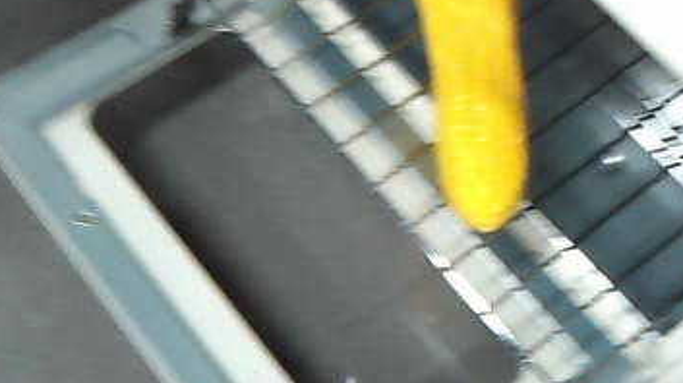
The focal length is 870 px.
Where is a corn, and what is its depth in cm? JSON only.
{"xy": [471, 68], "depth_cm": 33.4}
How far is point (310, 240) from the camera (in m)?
0.427
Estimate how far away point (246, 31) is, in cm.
44.2
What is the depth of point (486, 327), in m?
0.415
